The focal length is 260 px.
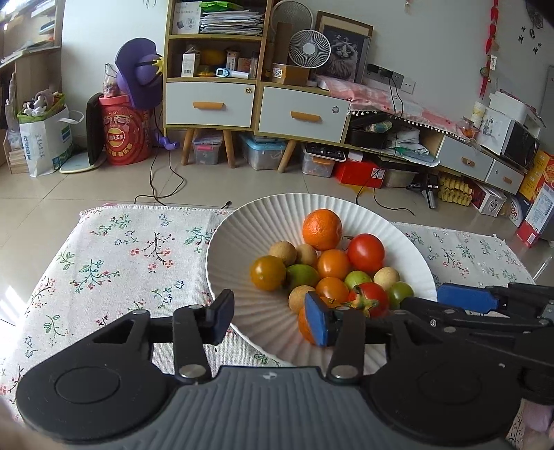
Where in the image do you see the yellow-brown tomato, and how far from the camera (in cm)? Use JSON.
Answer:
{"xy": [267, 272], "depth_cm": 19.9}

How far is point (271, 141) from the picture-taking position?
1.09 metres

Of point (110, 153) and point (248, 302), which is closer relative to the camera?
point (248, 302)

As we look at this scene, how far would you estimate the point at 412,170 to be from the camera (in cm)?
114.3

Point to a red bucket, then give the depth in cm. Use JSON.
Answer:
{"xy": [125, 138], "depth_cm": 97.7}

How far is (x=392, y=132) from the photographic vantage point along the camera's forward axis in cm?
101.7

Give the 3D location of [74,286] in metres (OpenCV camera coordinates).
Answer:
(-0.192, 0.049, 0.198)

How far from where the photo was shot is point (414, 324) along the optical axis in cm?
8.2

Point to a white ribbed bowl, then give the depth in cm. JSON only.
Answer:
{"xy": [242, 249], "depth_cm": 23.2}

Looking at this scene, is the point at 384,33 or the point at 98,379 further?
the point at 384,33

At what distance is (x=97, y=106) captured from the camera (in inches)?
33.29

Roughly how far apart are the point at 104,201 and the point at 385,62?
1.46m

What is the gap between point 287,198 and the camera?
28.3cm

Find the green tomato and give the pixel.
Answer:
(400,293)

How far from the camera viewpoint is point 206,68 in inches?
34.24

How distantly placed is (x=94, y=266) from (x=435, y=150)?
1.39m

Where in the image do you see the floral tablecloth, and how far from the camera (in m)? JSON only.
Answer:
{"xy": [121, 256], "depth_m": 0.238}

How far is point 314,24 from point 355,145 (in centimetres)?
62.1

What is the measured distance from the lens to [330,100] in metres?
0.91

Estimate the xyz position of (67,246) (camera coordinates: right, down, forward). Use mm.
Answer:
(-237, 11, 234)

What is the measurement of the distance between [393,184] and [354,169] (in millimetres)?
272

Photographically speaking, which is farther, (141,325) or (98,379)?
(141,325)
